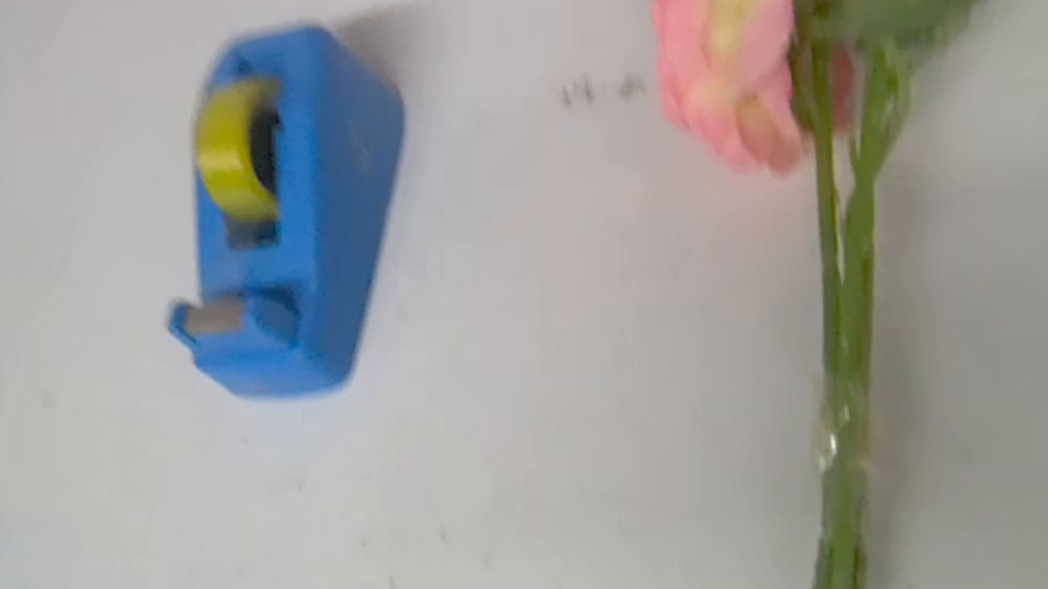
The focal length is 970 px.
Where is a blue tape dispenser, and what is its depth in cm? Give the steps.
Location: (300, 115)
Opposite edges: (196, 194), (384, 230)
Span in the image = sqrt((384 - 196)^2 + (230 - 194)^2) = 191 px
Real span: about 6.4 cm
Distance from the camera = focal length * real span / span in the image = 970 * 6.4 / 191 = 32.5 cm
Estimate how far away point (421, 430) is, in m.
0.319
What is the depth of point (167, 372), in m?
0.370
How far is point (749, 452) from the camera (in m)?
0.278
